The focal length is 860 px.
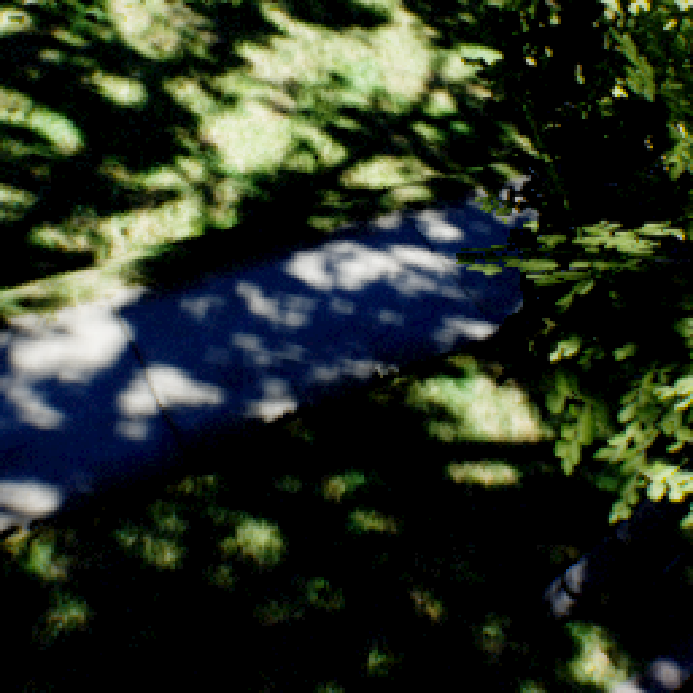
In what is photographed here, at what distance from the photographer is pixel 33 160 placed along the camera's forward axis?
18.5 ft

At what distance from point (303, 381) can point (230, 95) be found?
2679 millimetres

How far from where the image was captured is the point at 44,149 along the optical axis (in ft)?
18.7

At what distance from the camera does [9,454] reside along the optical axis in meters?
4.37

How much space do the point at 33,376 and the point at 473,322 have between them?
2736mm

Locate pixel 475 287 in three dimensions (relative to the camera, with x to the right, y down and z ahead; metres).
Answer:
(0.88, -0.45, 5.91)

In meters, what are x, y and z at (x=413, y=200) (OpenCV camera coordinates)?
(0.49, -1.11, 6.25)

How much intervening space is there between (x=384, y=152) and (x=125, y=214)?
2155 mm

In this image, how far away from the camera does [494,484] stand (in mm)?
5035

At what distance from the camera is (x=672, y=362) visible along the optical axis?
2501 millimetres

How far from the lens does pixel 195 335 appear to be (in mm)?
5065

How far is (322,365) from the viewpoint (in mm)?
5188

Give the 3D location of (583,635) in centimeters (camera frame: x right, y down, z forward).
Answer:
(120, 142, 466)

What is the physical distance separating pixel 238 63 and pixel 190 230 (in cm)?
189

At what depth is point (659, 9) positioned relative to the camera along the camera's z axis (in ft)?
7.25

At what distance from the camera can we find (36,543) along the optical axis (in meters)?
4.17
